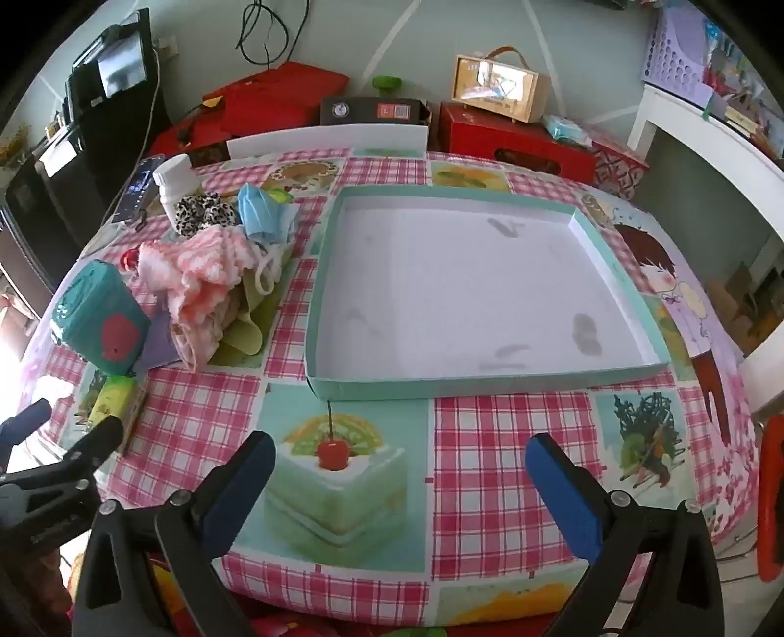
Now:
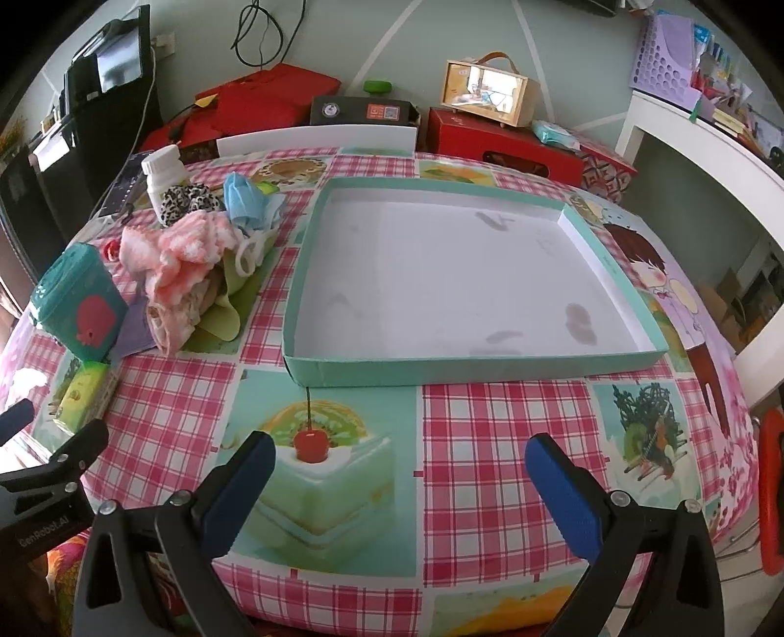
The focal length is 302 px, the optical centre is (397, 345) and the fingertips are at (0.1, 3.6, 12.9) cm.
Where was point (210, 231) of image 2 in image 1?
[229, 250]
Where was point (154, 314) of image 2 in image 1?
[178, 331]
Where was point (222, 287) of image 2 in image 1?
[243, 304]
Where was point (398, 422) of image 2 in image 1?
[411, 434]
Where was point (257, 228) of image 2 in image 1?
[273, 242]
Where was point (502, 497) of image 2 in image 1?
[504, 501]
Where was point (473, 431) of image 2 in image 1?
[480, 441]
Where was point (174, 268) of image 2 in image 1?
[196, 289]
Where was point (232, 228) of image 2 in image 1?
[250, 245]
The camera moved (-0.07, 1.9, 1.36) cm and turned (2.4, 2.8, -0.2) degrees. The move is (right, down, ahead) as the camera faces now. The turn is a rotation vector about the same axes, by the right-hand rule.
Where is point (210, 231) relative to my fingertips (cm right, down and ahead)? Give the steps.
Match in image 1: (229, 250)
Lens distortion: too large to triangulate
Depth ≈ 18.2 cm
Right of the camera ≈ -13.9 cm
Down from the camera ≈ -8.5 cm
From the fingertips = (right, down, depth) - fingertips = (-13.9, -8.5, 18.2) - (0.1, 3.6, 12.9) = (-14.0, -12.1, 5.3) cm
If I closed now, would that point be between the fingertips? no
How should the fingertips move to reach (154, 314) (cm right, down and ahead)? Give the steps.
Match in image 1: (178, 331)
Lens distortion: too large to triangulate
Depth ≈ 16.9 cm
Right of the camera ≈ -18.0 cm
Down from the camera ≈ -2.3 cm
From the fingertips = (right, down, depth) - fingertips = (-18.0, -2.3, 16.9) - (0.1, 3.6, 12.9) = (-18.1, -5.9, 4.0) cm
If I closed now, would that point be between the fingertips? no
